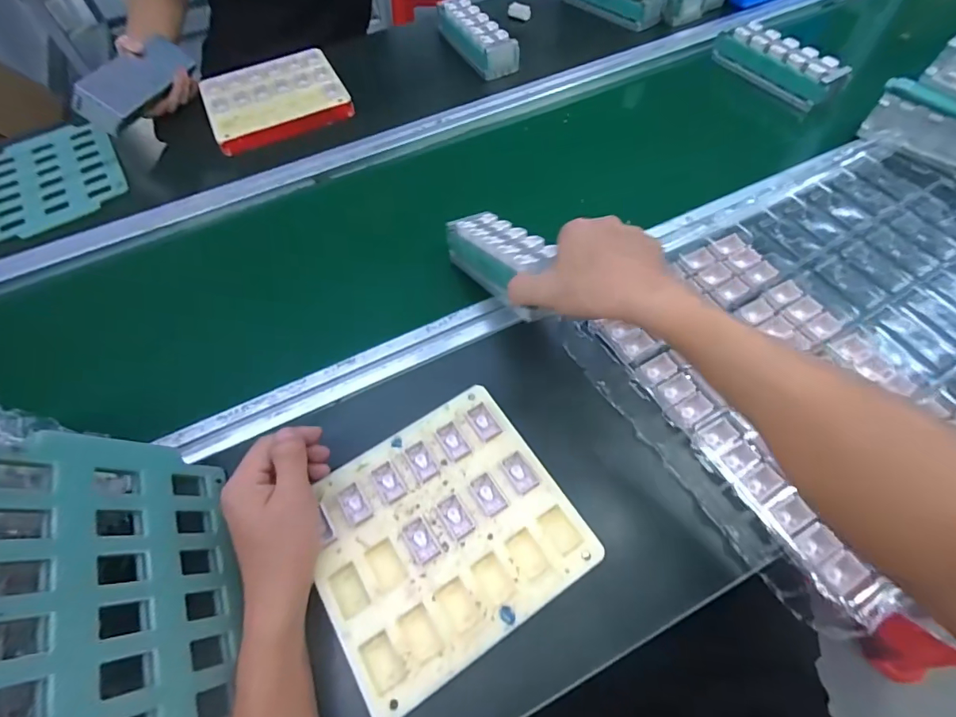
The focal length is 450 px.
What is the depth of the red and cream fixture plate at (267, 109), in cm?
70.2
